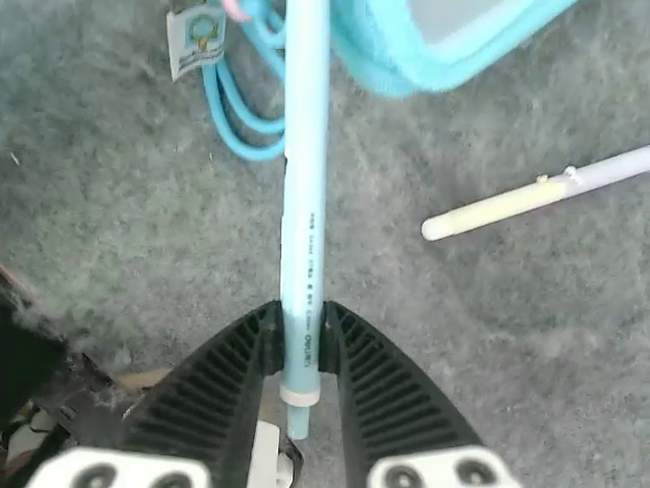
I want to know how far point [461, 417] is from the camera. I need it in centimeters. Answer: Roughly 8.9cm
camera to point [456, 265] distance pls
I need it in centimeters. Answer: Roughly 25.1cm
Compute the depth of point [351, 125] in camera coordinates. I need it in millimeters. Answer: Roughly 229mm
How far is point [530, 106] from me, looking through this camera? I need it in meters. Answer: Roughly 0.233m
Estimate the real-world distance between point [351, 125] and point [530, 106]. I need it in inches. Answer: Roughly 3.6in
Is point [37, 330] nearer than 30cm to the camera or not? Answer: Yes
